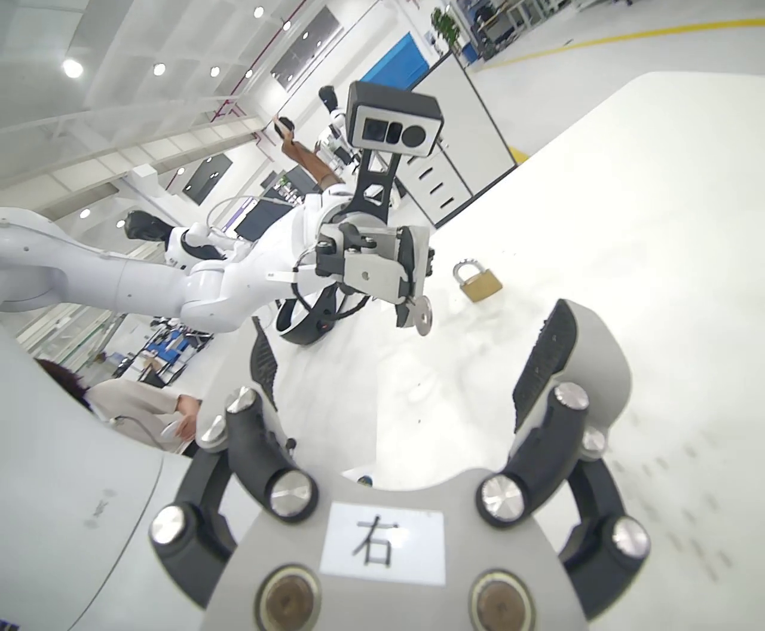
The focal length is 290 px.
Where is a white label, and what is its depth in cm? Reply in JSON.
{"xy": [370, 542], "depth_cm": 5.0}
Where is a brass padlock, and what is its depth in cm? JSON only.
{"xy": [482, 285], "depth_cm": 35.2}
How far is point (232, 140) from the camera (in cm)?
496.8
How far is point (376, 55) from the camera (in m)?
4.73
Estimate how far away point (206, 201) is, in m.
5.04
